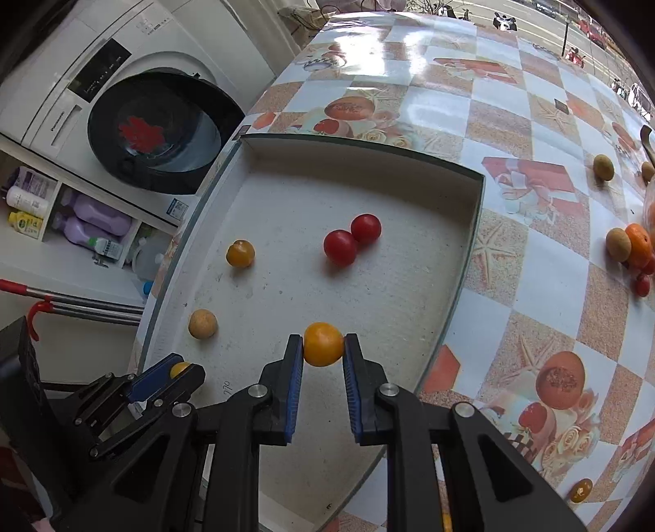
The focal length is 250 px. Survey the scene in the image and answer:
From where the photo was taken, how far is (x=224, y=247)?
0.216 metres

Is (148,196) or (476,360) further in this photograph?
(148,196)

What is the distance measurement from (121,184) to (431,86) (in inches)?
34.36

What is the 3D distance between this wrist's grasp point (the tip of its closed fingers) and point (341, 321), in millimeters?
38

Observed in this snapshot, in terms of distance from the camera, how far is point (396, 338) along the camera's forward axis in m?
0.151

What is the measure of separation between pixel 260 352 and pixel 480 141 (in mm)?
251

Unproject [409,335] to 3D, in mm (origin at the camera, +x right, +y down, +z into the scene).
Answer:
(56, 35, 149)

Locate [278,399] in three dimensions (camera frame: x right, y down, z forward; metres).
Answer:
(-0.014, 0.039, 0.073)

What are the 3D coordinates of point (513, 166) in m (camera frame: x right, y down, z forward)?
(0.157, -0.092, 0.145)

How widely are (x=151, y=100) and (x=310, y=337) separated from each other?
0.591 meters

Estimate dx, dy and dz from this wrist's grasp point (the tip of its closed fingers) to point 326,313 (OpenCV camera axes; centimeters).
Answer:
(0.2, -1.4, 4.0)

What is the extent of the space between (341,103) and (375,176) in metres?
0.114

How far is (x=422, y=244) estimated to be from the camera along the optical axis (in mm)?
159

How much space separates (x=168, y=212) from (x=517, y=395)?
3.343ft

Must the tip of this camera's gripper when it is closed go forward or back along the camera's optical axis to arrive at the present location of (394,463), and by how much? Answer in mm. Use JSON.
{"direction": "back", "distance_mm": 81}

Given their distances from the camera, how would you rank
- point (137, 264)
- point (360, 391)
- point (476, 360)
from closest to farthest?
1. point (360, 391)
2. point (476, 360)
3. point (137, 264)

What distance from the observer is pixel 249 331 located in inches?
7.31

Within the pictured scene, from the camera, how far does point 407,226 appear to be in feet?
0.539

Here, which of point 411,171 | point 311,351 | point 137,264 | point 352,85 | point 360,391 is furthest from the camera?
point 137,264

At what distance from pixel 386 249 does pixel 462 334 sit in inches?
3.03

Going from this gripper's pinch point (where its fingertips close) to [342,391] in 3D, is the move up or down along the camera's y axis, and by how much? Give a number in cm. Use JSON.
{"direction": "down", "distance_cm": 3.7}

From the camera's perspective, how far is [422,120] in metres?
0.180

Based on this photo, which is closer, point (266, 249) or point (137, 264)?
point (266, 249)

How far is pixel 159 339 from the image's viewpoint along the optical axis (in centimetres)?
20.1

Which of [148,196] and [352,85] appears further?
[148,196]

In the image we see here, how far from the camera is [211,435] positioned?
6.1 centimetres

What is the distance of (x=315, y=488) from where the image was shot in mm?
142
